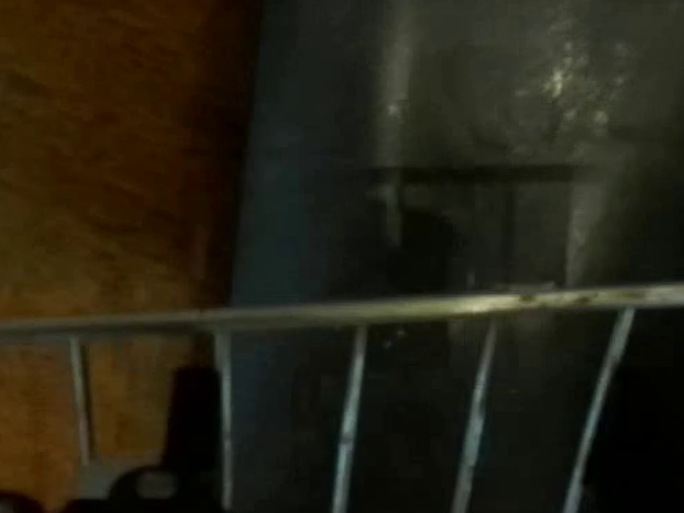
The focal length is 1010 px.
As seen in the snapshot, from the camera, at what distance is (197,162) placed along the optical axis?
201 mm

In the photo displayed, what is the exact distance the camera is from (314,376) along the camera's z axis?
0.682ft

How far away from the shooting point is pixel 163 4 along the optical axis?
0.622 feet

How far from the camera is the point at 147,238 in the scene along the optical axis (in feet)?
0.668

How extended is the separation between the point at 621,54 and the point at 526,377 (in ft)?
0.217

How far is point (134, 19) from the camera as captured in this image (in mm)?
189

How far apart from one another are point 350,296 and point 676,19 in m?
0.078

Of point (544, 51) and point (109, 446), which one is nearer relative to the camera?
point (544, 51)

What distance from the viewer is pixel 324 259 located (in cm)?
20.0

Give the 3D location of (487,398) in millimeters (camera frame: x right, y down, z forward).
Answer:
(30, 30, 215)

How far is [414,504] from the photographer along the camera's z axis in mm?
219

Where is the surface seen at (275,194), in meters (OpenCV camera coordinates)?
(-0.013, -0.012, 0.194)

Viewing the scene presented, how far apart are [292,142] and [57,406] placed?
7.7 centimetres

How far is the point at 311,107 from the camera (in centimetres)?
18.9

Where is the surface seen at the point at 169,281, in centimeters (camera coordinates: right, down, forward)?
(-3.6, 0.5, 20.7)

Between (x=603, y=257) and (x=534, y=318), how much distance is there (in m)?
0.018

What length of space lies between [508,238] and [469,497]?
0.193 feet

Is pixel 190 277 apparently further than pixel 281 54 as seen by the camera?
Yes

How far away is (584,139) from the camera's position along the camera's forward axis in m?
0.200
